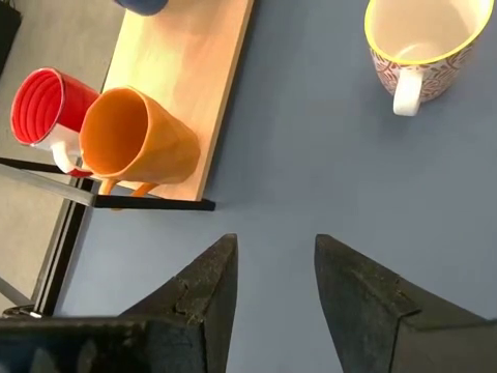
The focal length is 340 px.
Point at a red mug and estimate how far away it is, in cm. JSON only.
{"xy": [53, 99], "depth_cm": 37.3}
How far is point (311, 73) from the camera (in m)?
0.377
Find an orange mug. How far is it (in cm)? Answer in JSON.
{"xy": [124, 122], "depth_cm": 34.7}
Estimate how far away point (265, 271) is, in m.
0.368
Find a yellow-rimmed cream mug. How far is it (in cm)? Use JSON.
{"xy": [421, 31], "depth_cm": 30.2}
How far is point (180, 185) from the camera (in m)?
0.385
